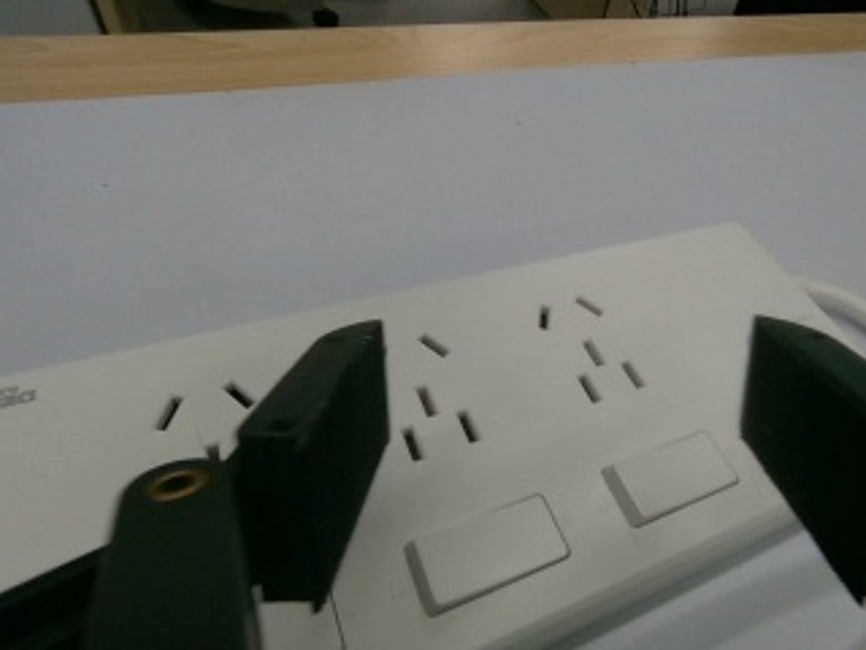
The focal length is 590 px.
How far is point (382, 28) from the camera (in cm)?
33.9
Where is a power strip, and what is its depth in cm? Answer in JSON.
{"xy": [572, 491], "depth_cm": 12.3}
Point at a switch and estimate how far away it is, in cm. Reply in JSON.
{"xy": [664, 480], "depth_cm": 12.6}
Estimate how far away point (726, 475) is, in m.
0.131
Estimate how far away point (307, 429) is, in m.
0.066
